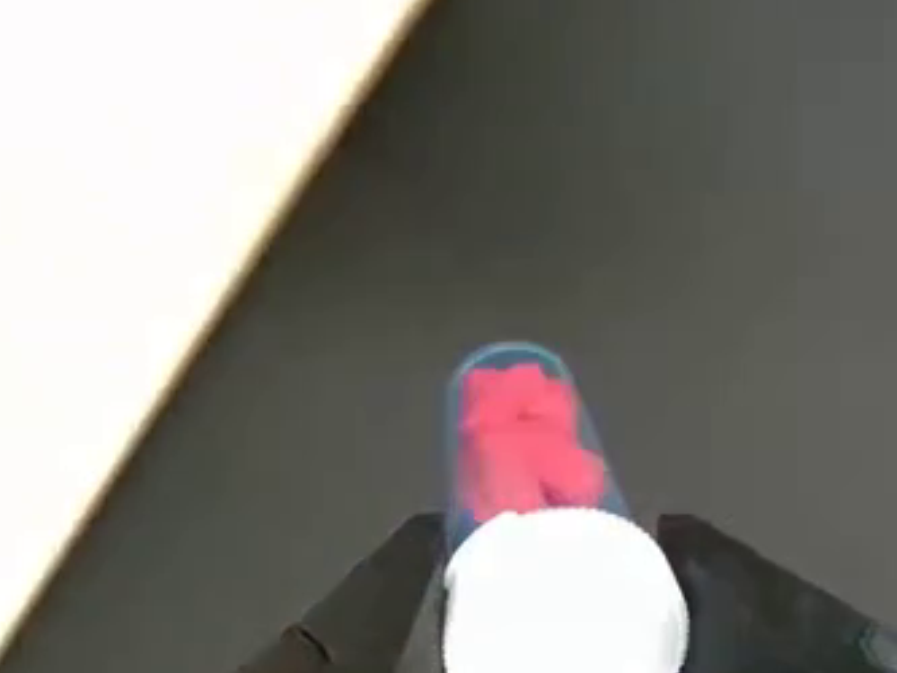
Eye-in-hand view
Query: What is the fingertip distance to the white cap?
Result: ~2.2cm.
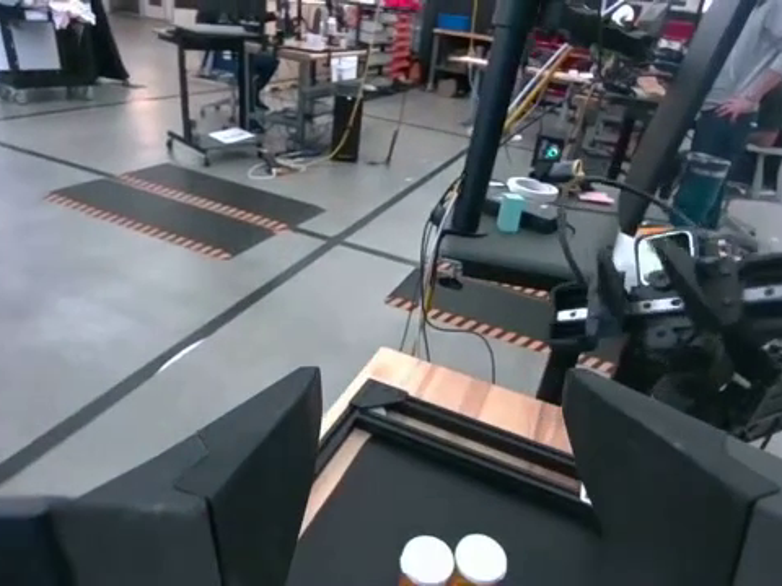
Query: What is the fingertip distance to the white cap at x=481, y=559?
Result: ~41.2cm.
